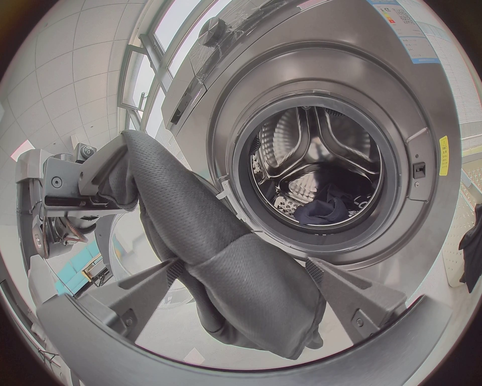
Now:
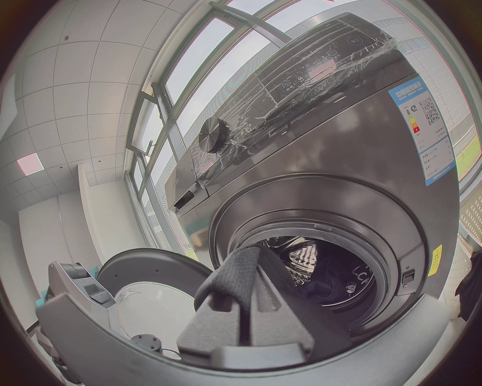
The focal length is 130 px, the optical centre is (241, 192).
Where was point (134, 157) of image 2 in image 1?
[127, 114]
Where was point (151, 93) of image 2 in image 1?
[139, 44]
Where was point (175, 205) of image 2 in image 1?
[172, 120]
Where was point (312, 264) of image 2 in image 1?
[312, 197]
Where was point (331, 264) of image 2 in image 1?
[332, 189]
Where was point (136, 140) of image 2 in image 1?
[127, 96]
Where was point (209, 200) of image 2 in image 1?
[207, 95]
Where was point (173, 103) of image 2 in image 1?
[164, 50]
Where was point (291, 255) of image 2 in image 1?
[290, 185]
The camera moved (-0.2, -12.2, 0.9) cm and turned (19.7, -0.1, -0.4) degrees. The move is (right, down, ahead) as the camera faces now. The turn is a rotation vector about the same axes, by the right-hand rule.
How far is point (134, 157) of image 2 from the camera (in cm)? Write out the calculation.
Match in image 1: (127, 114)
Lens distortion: too large to triangulate
Estimated depth ≈ 275.5 cm
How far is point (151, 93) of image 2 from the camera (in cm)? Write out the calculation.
Match in image 1: (139, 44)
Lens distortion: too large to triangulate
Estimated depth ≈ 153.6 cm
